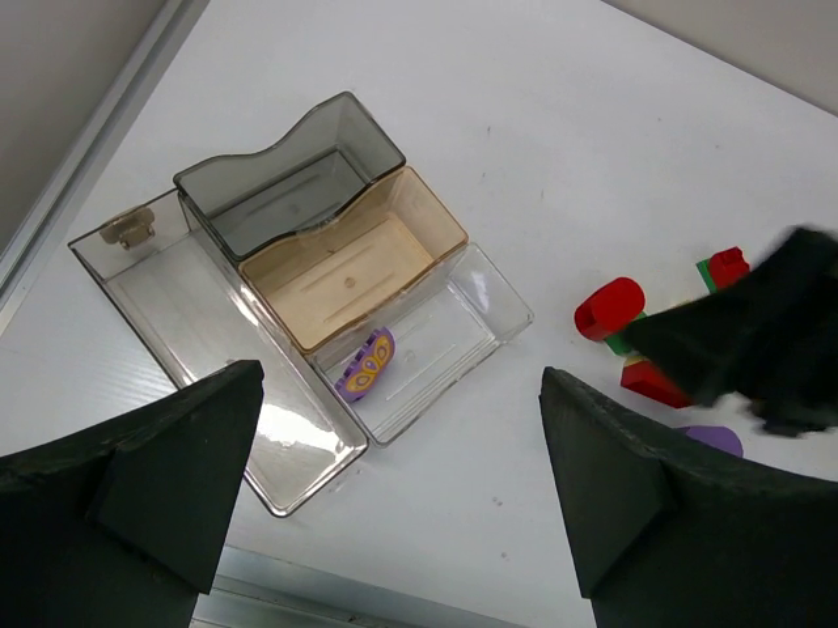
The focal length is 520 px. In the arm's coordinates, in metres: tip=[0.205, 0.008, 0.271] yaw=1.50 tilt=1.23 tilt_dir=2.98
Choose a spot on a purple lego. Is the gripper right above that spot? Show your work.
Purple lego: pixel (373, 356)
Spot straight below the gripper: (319, 451)
Error right in the image ≈ 0.032 m
Error up in the image ≈ 0.067 m
Image right, in the arm's axes = (cos(yaw), sin(yaw)) = (cos(1.50), sin(1.50)) = (0.071, 0.997)
Image up, in the arm's axes = (-sin(yaw), cos(yaw)) = (-0.997, 0.071)
Move = error right · image right + error up · image up = 0.032 · (0.071, 0.997) + 0.067 · (-0.997, 0.071) = (-0.065, 0.037) m
Target = tip + move = (0.205, 0.008) + (-0.065, 0.037) = (0.140, 0.045) m
Length of the move = √((-0.065)² + 0.037²) = 0.075 m
Lined up (within 0.02 m)? 0.075 ≥ 0.02, so no
